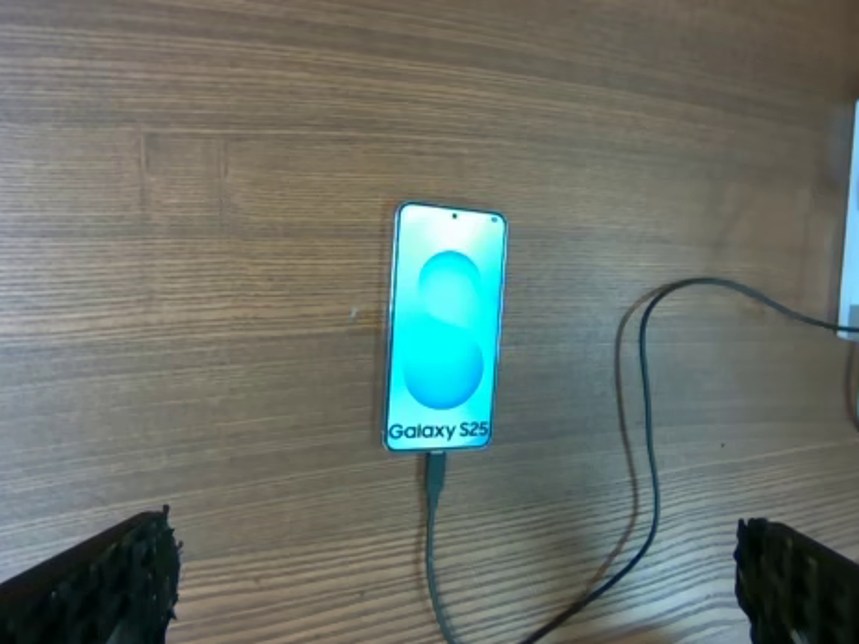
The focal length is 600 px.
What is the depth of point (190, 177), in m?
0.304
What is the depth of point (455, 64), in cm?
35.5
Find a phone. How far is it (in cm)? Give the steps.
Pixel: (449, 240)
Edges: (437, 449), (452, 208)
Apparent size = sqrt((452 - 437)^2 + (449 - 208)^2) = 241 px
Physical size ≈ 14.4 cm
Distance = focal length * physical size / apparent size = 600 * 14.4 / 241 = 35.9 cm
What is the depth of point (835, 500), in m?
0.545
